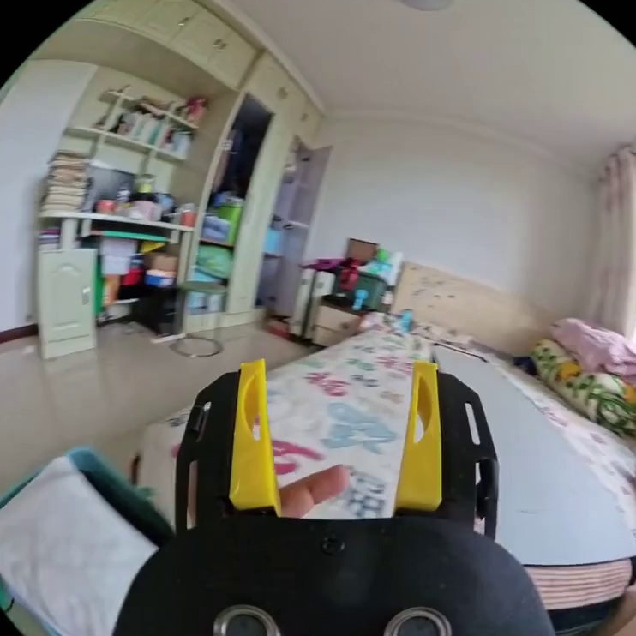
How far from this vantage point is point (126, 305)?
7.174ft

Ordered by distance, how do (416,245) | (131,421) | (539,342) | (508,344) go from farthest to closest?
(416,245) → (508,344) → (539,342) → (131,421)

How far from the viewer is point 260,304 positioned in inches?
134.82

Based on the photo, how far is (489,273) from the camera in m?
2.357

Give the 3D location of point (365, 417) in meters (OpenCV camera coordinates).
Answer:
(0.122, 0.257, 0.581)

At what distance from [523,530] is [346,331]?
220.4 centimetres

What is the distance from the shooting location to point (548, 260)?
200.5 cm

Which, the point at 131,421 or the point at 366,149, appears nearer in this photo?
the point at 131,421

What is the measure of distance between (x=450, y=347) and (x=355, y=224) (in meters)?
1.960

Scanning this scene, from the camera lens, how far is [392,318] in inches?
90.20

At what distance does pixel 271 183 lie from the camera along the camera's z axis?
103.94 inches

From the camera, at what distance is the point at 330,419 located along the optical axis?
54.2 cm

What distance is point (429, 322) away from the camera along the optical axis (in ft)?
7.834

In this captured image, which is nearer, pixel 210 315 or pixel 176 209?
pixel 176 209

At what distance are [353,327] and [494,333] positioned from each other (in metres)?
1.651

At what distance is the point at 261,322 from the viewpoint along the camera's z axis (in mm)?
3338

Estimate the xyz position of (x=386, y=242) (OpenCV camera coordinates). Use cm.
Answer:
(82.3, -96.1, 287.3)

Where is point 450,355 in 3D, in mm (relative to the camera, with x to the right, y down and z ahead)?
(955, 246, 1560)

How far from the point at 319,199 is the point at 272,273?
1.213 metres

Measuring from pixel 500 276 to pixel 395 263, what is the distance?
50.08 inches

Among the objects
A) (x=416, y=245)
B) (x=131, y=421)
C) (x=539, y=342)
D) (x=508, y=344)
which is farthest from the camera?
(x=416, y=245)

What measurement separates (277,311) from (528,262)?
133.21 inches
